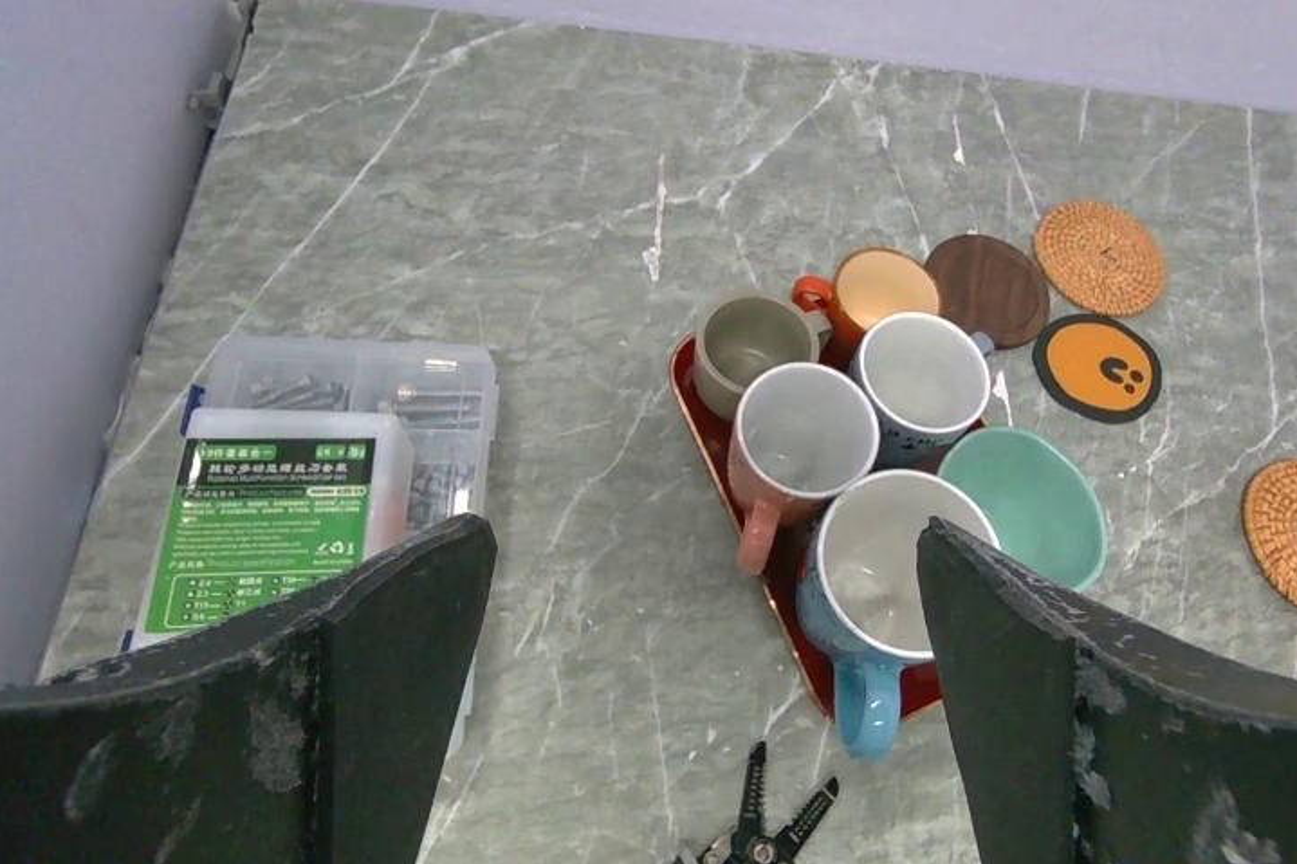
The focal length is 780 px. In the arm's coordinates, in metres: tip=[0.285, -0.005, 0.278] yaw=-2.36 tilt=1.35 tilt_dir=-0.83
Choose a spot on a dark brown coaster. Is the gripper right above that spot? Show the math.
Dark brown coaster: at (991, 280)
Where the gripper would land: (632, 707)
Offset right in the picture ≈ 0.223 m
Offset up in the picture ≈ 0.280 m
Picture right, in the arm's axes = (cos(yaw), sin(yaw)) = (cos(-2.36), sin(-2.36)) = (-0.710, -0.704)
Picture up, in the arm's axes = (-sin(yaw), cos(yaw)) = (0.704, -0.710)
Move = offset right × picture right + offset up × picture up = 0.223 × (-0.710, -0.704) + 0.280 × (0.704, -0.710) = (0.039, -0.356) m
Goal = tip + move = (0.285, -0.005) + (0.039, -0.356) = (0.324, -0.361) m
Distance to move = √(0.039² + (-0.356)²) = 0.358 m
Lined up (within 0.02 m)? 0.358 ≥ 0.02, so no
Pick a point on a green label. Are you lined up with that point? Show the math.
Green label: at (269, 500)
Where the gripper would land: (632, 707)
Offset right in the picture ≈ -0.157 m
Offset up in the picture ≈ 0.066 m
Picture right, in the arm's axes = (cos(yaw), sin(yaw)) = (cos(-2.36), sin(-2.36)) = (-0.710, -0.704)
Picture up, in the arm's axes = (-sin(yaw), cos(yaw)) = (0.704, -0.710)
Move = offset right × picture right + offset up × picture up = -0.157 × (-0.710, -0.704) + 0.066 × (0.704, -0.710) = (0.158, 0.064) m
Goal = tip + move = (0.285, -0.005) + (0.158, 0.064) = (0.443, 0.059) m
Distance to move = √(0.158² + 0.064²) = 0.170 m
Lined up (within 0.02 m)? 0.170 ≥ 0.02, so no
